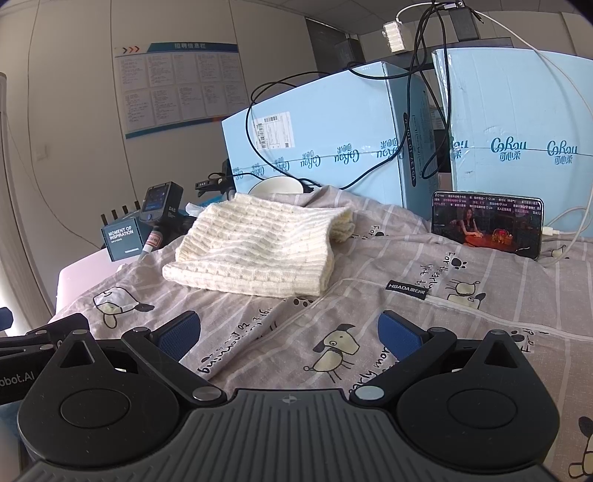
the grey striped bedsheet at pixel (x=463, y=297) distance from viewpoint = 8.8in
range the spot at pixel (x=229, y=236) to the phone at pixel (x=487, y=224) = 14.1in
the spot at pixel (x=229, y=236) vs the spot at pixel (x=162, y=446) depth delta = 14.3in
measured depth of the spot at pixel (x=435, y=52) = 10.2in
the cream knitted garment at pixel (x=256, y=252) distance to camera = 13.9in
